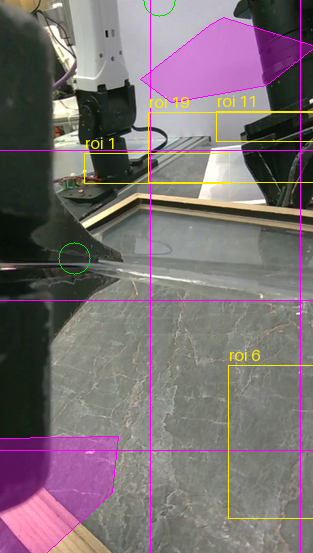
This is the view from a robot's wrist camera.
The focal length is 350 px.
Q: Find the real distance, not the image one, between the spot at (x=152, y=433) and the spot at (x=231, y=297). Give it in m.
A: 0.127 m
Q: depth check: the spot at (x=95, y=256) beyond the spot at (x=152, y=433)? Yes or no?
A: no
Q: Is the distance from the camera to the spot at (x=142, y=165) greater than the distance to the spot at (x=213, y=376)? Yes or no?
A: yes
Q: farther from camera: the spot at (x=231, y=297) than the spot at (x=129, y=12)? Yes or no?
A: no
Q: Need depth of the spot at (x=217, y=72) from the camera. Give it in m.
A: 0.715 m
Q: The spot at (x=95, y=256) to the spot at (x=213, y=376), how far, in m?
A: 0.135 m
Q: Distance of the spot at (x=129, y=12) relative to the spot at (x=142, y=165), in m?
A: 0.393 m
